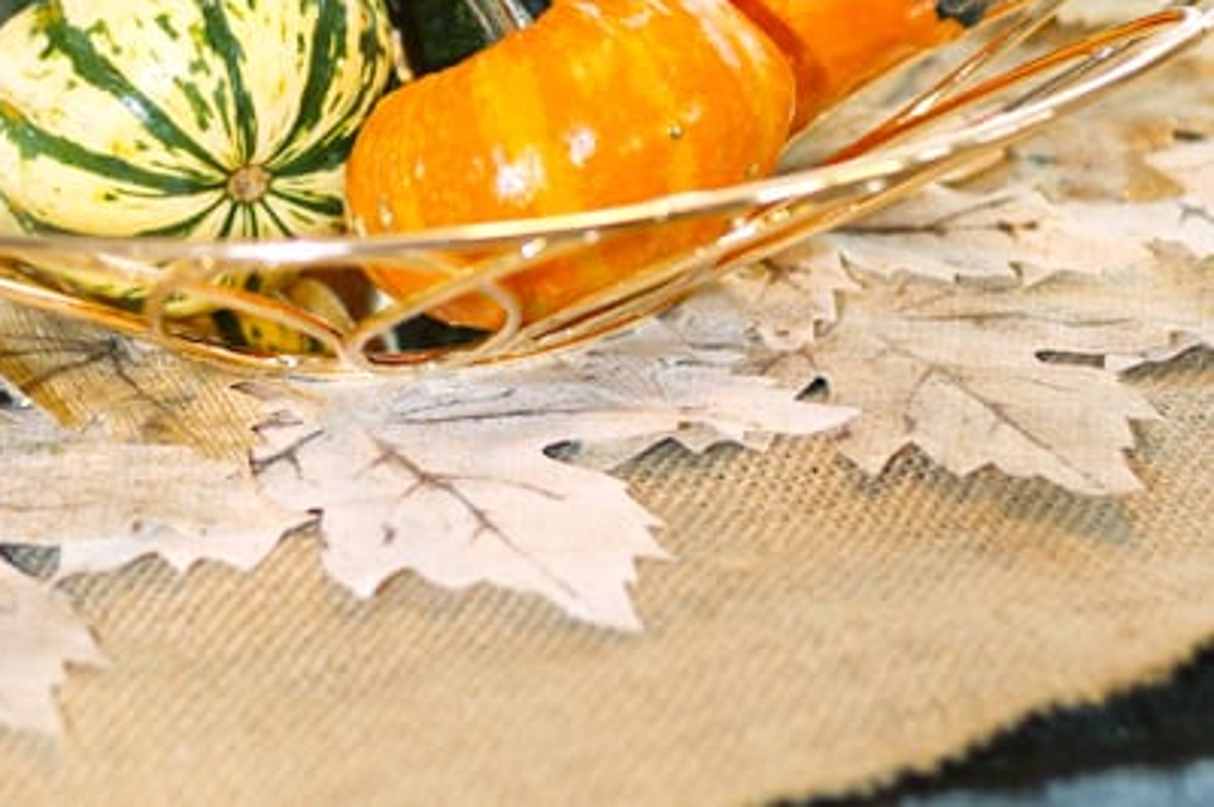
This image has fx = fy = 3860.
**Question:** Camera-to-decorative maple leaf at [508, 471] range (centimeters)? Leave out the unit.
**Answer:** 69.6

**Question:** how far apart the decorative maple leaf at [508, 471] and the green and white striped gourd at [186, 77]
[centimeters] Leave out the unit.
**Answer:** 9.2

